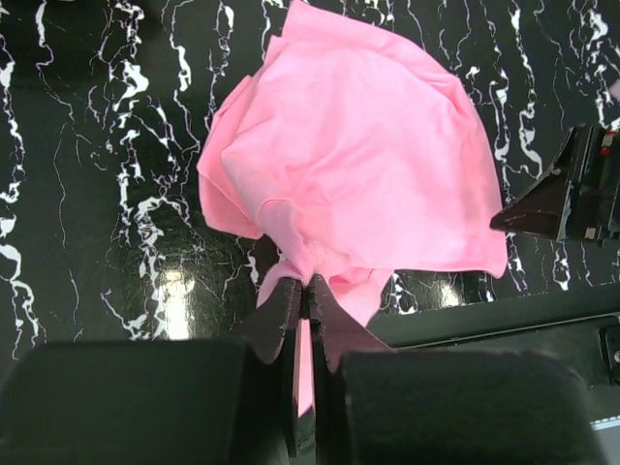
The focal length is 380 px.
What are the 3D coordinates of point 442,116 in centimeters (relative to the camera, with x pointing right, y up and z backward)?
(15.0, 13.7, -43.1)

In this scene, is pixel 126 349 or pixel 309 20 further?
pixel 309 20

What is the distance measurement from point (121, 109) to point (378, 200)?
29.1 centimetres

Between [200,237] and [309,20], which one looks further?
[309,20]

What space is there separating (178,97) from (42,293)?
0.246 m

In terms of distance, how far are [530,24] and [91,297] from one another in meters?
0.627

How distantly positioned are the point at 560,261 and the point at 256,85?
16.55 inches

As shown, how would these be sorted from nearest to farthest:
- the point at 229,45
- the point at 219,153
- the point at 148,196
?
the point at 219,153
the point at 148,196
the point at 229,45

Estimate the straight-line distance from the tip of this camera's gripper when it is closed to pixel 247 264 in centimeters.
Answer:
26.8

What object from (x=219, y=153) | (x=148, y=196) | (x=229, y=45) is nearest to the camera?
(x=219, y=153)

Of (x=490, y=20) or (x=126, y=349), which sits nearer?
(x=126, y=349)

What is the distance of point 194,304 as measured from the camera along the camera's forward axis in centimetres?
39.6

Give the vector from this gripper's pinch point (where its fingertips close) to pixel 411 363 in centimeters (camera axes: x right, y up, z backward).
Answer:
(1.2, 0.7, 11.2)

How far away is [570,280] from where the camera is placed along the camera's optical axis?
470mm

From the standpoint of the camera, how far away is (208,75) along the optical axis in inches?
16.52

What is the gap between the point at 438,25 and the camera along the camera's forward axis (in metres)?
0.471

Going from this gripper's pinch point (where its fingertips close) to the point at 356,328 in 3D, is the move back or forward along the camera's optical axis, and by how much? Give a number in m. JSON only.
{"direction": "back", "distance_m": 0.059}

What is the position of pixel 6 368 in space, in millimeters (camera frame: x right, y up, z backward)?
(-26, -11, -32)

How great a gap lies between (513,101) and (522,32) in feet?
0.320

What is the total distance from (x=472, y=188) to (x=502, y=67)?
7.04 inches

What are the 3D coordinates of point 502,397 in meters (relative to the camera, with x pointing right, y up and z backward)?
(0.016, -0.013, -0.031)

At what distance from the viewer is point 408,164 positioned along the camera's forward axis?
414 millimetres

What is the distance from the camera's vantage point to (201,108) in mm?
415

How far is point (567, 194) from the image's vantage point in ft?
1.036

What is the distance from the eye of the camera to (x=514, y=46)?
0.487 metres

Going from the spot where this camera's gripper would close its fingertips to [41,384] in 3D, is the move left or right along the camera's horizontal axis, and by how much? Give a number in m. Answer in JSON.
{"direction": "left", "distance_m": 0.021}

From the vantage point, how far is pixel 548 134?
1.585 feet
